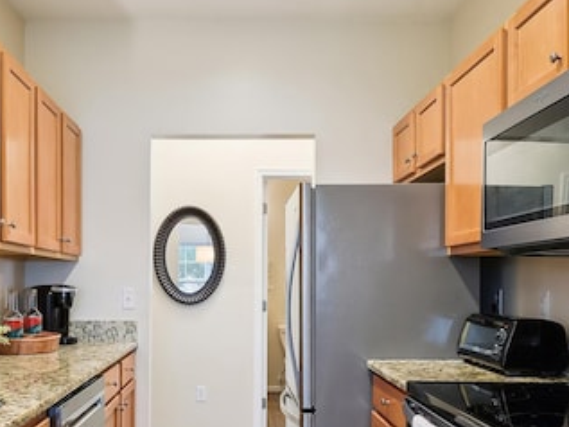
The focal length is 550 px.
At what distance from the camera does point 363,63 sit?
326 centimetres

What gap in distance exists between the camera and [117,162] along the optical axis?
3083 mm

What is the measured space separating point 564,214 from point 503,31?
2.69 feet

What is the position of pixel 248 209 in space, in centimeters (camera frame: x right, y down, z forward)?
(-30, -2, 430)

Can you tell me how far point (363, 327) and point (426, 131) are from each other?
987 millimetres

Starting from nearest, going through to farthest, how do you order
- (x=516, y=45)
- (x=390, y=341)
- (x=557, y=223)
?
1. (x=557, y=223)
2. (x=516, y=45)
3. (x=390, y=341)

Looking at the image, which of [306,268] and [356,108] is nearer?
[306,268]

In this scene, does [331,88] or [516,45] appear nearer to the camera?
[516,45]

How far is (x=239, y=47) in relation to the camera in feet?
10.5

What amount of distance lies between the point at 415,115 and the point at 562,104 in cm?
133

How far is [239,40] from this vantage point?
10.5 feet

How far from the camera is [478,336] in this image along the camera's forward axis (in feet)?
7.29

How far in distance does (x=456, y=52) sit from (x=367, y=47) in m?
0.48

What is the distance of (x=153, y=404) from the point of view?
13.1 ft

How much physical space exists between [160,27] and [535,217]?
2.32 meters

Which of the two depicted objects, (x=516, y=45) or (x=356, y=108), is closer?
(x=516, y=45)

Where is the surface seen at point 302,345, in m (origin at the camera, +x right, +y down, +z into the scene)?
(0.07, 0.57, 2.33)

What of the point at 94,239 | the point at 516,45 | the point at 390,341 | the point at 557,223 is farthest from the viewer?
the point at 94,239

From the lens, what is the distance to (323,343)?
90.9 inches

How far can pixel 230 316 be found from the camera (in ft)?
13.6

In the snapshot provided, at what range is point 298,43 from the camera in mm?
3231

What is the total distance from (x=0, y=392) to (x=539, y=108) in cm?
176

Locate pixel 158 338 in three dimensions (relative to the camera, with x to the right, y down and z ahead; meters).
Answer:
(-0.97, 0.96, 4.06)
